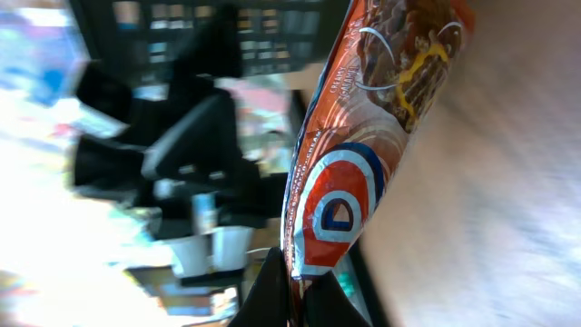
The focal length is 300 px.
Let me know the depth of the spot at pixel (27, 294). Give it in mm. Number only. -> 1860
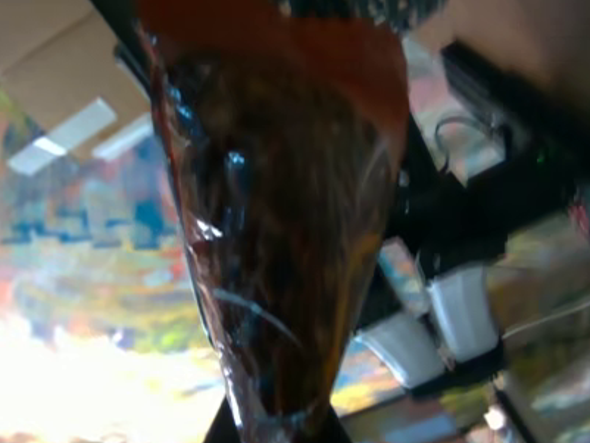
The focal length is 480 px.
Let me know the depth of the spot at pixel (0, 97). Give it in mm. Number only. -> 791
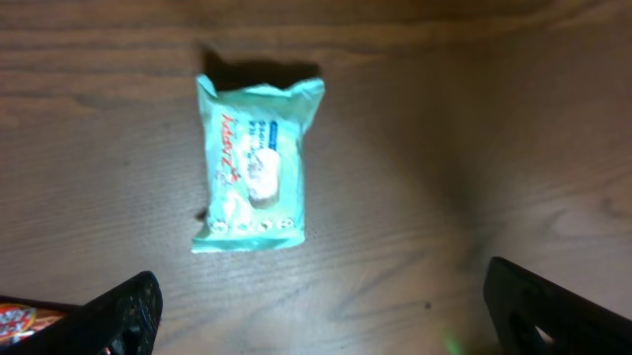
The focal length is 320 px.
Let me know the depth of the spot at pixel (264, 88). Give it in mm. Number only. -> 195
